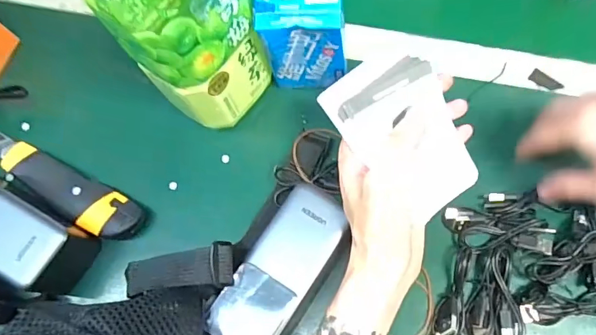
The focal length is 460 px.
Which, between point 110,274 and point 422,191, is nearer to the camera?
point 422,191

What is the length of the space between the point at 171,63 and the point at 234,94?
80mm

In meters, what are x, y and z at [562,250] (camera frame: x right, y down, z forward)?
(0.213, 0.067, 0.344)

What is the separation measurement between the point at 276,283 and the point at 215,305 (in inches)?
1.79

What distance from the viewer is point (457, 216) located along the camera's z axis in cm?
36.2

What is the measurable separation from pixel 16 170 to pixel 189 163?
149mm

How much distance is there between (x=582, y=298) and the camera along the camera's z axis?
34.0 centimetres

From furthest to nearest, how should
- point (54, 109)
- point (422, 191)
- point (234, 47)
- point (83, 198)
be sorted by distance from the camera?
point (54, 109) → point (83, 198) → point (234, 47) → point (422, 191)

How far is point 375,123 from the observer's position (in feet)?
0.995

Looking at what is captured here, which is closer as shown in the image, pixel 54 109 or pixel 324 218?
pixel 324 218

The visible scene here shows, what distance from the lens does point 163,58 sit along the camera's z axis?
0.308 m

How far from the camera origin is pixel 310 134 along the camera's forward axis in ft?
1.324

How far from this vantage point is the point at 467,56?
0.412m

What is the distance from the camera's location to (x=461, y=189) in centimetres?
33.0

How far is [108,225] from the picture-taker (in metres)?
0.395

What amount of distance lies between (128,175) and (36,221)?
0.261 ft

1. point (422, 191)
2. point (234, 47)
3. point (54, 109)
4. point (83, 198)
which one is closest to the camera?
point (422, 191)

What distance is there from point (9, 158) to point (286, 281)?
27.8cm

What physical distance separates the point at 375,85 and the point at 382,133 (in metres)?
0.033

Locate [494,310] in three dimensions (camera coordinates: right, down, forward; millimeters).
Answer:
(153, 111, 337)

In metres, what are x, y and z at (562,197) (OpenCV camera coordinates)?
(0.200, 0.023, 0.324)

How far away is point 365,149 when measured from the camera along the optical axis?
0.302m

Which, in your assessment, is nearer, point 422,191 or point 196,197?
point 422,191
